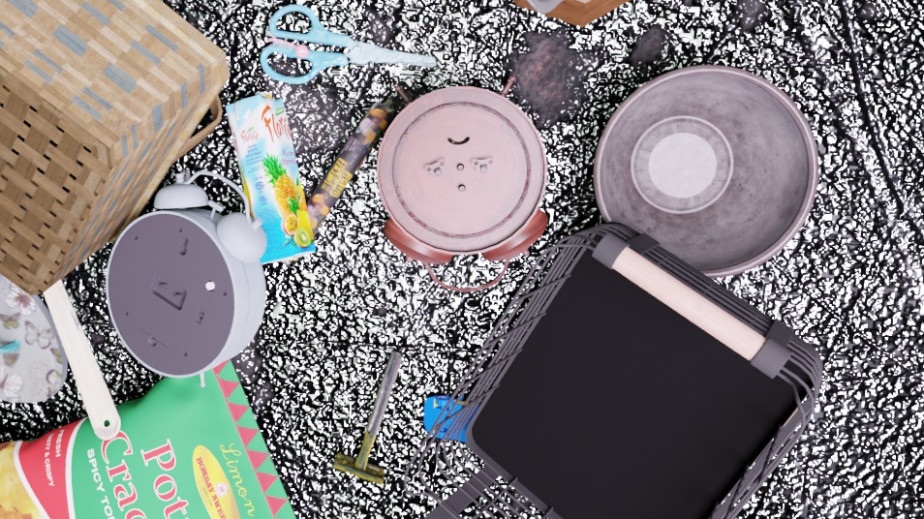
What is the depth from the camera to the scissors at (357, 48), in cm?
68.4
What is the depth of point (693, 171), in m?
0.597
